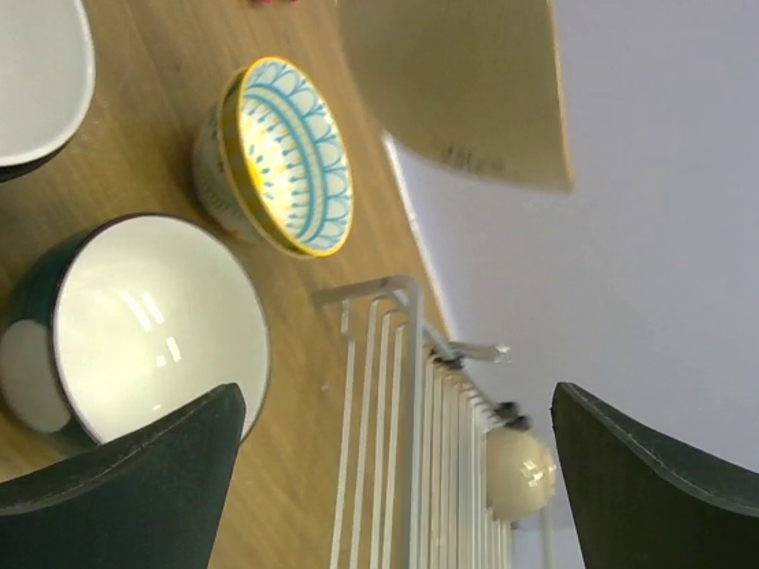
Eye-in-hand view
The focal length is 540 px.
The fingertips would draw even with the dark-walled white-lined ceramic bowl at [147, 329] after a forward move of 84 millimetres.
To reach the dark-walled white-lined ceramic bowl at [147, 329], the hand has to go left.
